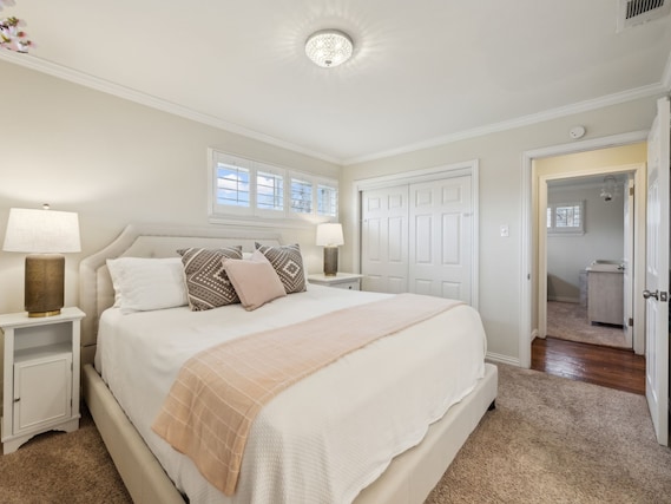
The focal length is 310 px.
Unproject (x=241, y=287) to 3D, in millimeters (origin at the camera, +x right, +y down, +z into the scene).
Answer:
(-658, 246, 2134)

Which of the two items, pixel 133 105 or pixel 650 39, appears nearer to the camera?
pixel 650 39

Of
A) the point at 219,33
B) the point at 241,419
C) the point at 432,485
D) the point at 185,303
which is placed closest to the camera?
the point at 241,419

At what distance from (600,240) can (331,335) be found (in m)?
6.97

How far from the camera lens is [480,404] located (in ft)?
6.43

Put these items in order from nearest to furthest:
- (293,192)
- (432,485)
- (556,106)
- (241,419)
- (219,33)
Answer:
(241,419)
(432,485)
(219,33)
(556,106)
(293,192)

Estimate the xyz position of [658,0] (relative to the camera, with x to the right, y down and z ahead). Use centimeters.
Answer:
(162, -126, 165)

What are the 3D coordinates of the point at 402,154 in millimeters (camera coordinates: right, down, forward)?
(839, -1236, 3996)

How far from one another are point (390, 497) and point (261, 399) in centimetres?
62

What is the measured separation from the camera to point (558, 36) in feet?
6.34

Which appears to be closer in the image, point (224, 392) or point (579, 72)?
point (224, 392)

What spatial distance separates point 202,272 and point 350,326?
3.84ft

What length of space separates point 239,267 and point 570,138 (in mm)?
3075

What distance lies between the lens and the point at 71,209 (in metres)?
2.20

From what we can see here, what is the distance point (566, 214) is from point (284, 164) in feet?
19.8

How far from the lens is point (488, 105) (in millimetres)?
2850

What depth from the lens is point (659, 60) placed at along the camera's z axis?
7.25 ft

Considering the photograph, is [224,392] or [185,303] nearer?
[224,392]

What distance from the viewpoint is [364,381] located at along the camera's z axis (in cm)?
114

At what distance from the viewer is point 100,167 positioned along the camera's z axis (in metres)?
2.33

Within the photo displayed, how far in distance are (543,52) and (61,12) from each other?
9.39 ft

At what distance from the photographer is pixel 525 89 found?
2566 millimetres

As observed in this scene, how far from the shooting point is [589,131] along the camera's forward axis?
9.26 ft
